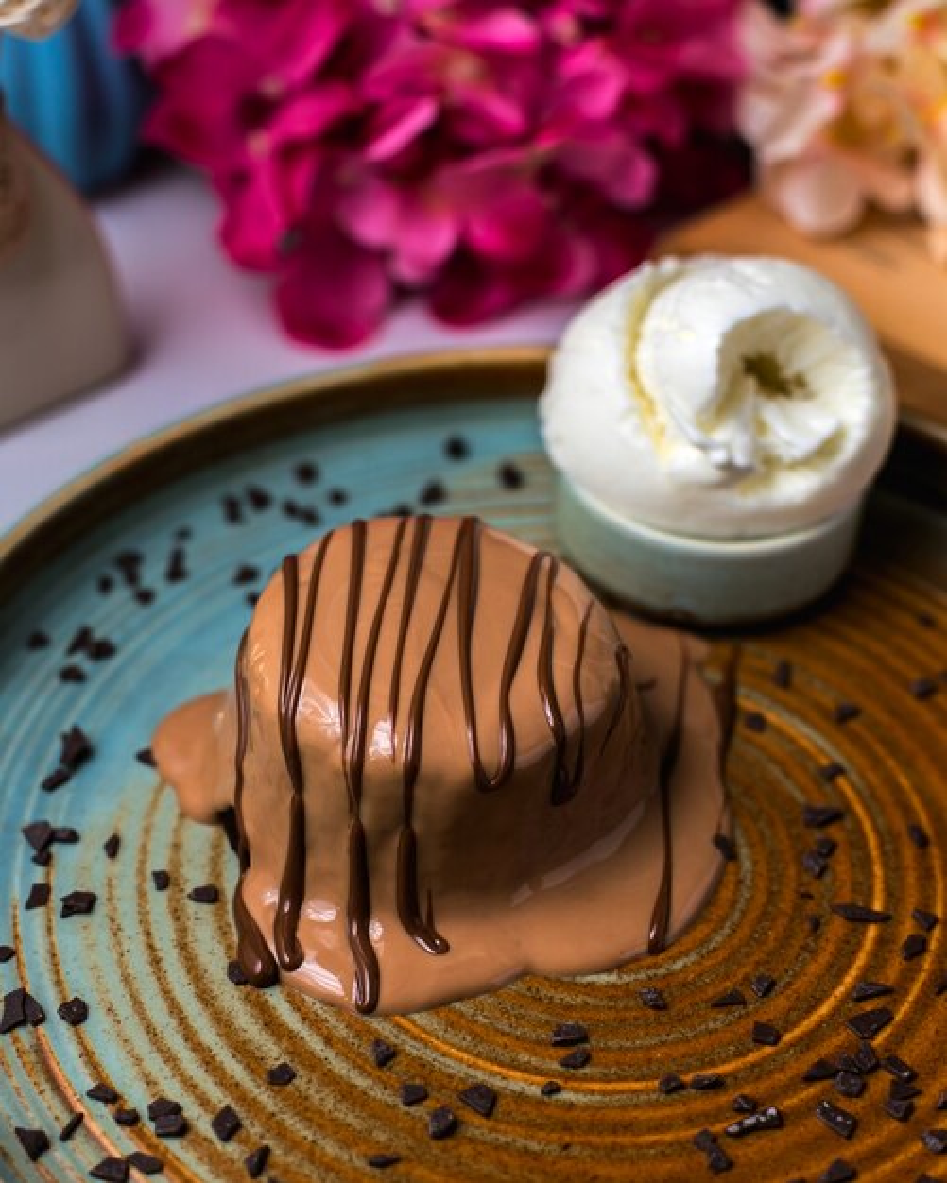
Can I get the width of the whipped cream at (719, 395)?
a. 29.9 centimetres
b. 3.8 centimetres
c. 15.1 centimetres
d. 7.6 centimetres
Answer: d
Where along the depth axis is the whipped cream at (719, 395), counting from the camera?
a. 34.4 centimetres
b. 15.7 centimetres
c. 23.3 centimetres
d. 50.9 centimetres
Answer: d
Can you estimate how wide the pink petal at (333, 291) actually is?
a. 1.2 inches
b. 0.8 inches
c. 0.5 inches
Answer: a
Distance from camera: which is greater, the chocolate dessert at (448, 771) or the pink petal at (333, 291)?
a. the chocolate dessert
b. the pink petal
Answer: b
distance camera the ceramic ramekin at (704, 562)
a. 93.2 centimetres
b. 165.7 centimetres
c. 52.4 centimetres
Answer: c
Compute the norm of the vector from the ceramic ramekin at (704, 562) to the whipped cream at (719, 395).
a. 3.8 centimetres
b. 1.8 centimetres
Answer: a
